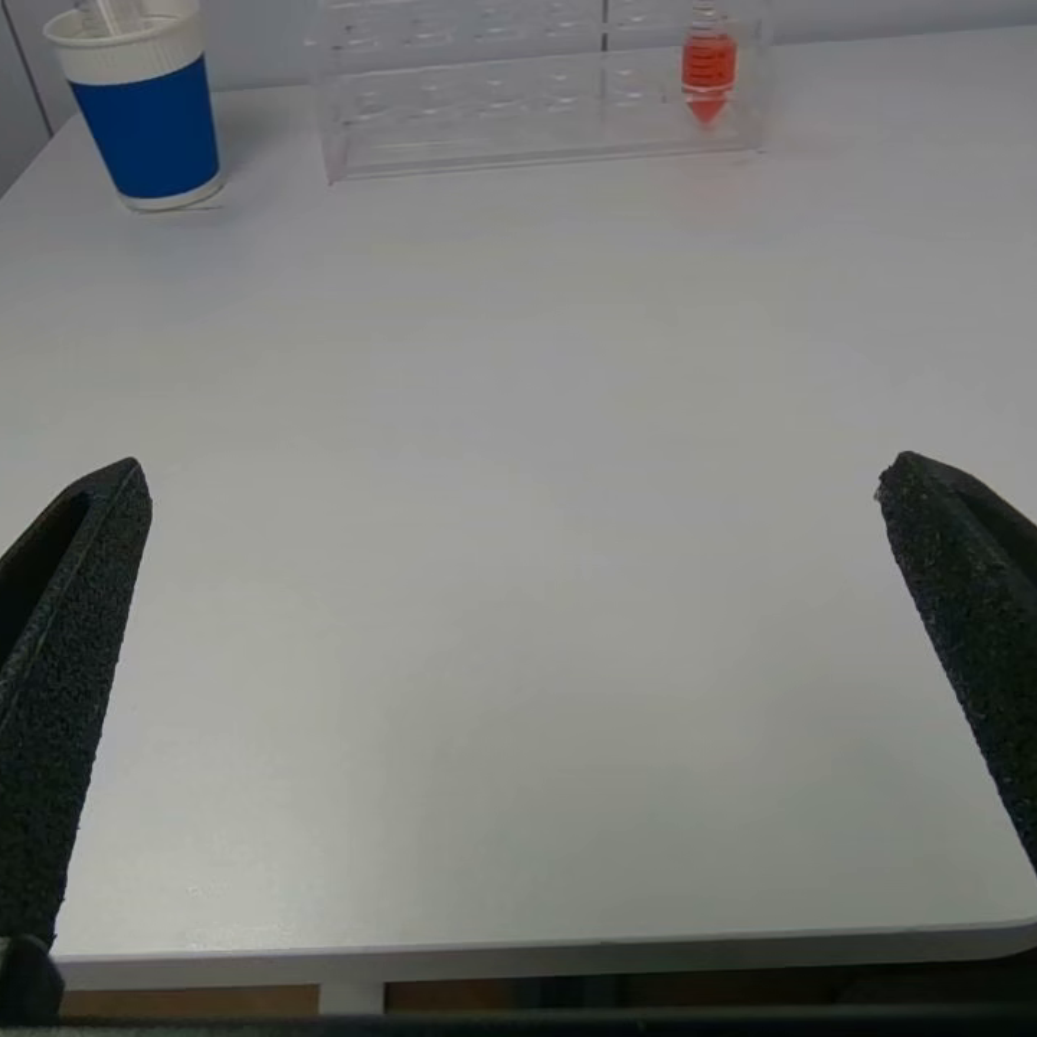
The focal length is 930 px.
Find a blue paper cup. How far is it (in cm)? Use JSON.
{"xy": [138, 69], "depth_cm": 45.7}
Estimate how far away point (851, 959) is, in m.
0.21
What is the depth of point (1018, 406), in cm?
34.1
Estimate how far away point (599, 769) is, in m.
0.25
